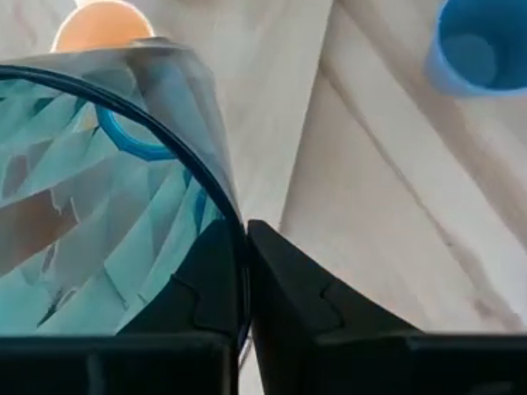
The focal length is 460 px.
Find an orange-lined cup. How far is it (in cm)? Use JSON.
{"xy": [104, 24], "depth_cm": 35.6}
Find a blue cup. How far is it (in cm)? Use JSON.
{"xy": [509, 26], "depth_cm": 33.7}
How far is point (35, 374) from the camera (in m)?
0.04
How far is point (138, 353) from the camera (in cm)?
3.5
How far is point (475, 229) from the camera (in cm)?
37.5
